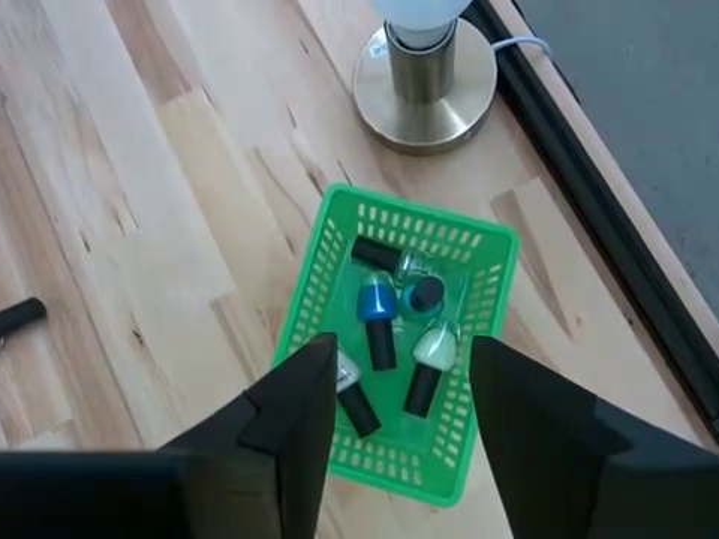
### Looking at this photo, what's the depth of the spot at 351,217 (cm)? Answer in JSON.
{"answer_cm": 30.3}

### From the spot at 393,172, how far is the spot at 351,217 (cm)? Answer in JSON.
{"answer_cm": 5.9}

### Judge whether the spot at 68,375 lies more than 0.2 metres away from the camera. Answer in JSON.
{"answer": true}

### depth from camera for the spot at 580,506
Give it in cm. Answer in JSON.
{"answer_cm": 6.3}

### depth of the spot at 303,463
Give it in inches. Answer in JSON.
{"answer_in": 2.9}

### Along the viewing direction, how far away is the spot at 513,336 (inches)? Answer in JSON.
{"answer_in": 12.6}

